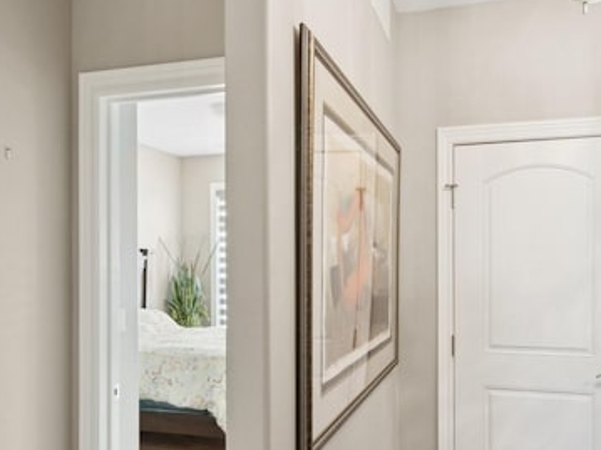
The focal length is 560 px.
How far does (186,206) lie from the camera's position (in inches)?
275

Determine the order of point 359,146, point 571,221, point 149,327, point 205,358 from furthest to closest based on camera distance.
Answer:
point 149,327, point 205,358, point 571,221, point 359,146

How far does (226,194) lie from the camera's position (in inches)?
49.4

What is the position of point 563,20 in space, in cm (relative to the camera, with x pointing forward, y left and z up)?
(273, -129, 99)

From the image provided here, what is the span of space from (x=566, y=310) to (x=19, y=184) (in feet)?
7.83

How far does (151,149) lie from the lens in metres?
6.53

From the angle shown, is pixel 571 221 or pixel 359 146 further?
pixel 571 221

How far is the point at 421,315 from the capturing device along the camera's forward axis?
284cm

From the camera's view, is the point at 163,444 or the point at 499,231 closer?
the point at 499,231

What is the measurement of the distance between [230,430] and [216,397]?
2939 mm

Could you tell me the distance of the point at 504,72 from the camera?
2.80m

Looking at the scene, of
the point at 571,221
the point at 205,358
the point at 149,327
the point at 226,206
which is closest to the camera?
the point at 226,206

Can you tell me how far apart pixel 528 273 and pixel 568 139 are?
679 mm

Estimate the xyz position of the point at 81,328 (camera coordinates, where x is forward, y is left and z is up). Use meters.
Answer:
(2.15, 0.82, -0.40)

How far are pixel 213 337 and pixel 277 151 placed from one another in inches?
148

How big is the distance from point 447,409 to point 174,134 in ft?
13.8

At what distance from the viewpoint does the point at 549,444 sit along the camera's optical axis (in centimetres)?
256

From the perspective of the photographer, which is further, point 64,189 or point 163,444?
point 163,444

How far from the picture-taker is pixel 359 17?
2.15 meters

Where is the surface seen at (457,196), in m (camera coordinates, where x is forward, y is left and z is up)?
(2.83, -0.82, 0.14)

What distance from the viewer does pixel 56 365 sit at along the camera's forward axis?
6.91 ft

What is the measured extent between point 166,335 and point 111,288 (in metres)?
2.83

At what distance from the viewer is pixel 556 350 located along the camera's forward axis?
8.52ft
